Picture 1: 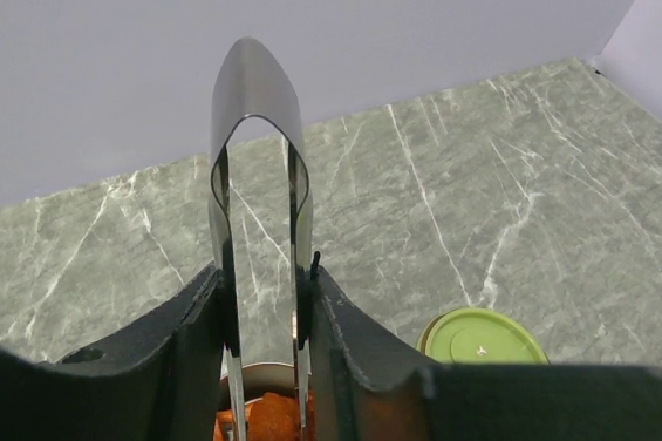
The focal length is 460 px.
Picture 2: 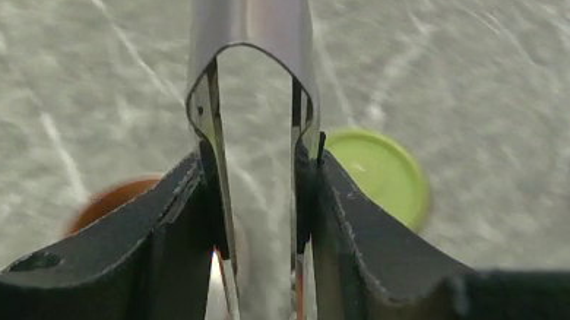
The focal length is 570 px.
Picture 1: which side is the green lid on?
right
